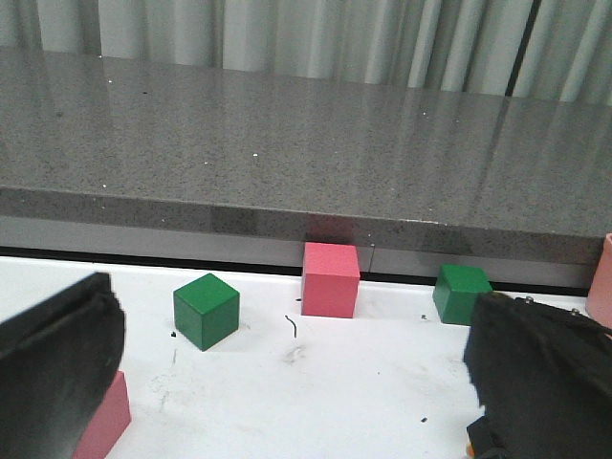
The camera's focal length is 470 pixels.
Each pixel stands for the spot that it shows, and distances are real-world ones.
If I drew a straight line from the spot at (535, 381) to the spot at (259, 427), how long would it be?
366 mm
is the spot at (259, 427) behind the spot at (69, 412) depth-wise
yes
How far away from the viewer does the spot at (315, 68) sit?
1063 mm
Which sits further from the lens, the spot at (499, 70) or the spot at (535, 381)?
the spot at (499, 70)
